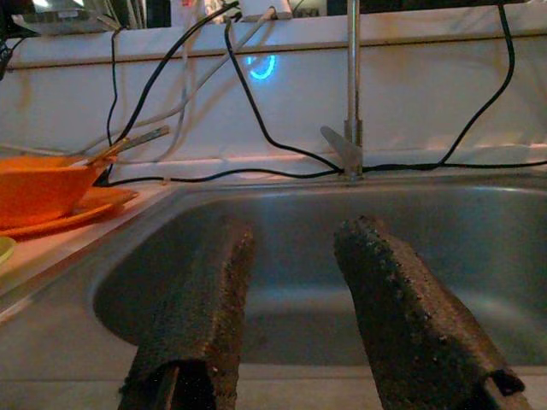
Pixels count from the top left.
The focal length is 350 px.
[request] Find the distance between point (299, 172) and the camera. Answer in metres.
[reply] I'd estimate 0.538m.
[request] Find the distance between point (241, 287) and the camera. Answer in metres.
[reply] I'd estimate 0.082m.
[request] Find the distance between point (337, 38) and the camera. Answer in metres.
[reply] I'd estimate 0.485m.
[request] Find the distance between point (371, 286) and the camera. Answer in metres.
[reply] I'd estimate 0.082m.
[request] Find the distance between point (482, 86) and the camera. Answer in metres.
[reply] I'd estimate 0.513m.
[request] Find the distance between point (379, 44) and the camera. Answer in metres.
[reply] I'd estimate 0.504m.
